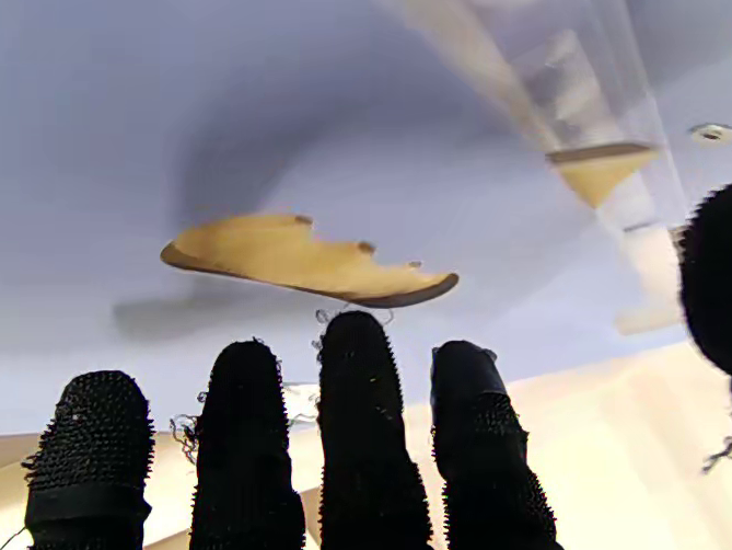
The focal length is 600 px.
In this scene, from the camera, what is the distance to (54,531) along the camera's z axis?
105 mm

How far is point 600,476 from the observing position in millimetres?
477

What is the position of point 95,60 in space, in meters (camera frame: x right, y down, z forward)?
(-0.043, -0.034, 0.098)

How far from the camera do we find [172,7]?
0.300ft

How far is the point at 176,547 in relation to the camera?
1.261 ft

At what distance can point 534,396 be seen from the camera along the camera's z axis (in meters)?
0.498

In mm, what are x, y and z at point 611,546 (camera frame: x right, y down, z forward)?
(189, 209, 450)

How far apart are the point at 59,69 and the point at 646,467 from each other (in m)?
0.527

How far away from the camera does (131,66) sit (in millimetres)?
100

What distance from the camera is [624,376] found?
1.771ft

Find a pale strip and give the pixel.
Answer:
(506,79)

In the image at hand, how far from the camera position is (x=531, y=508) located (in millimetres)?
124
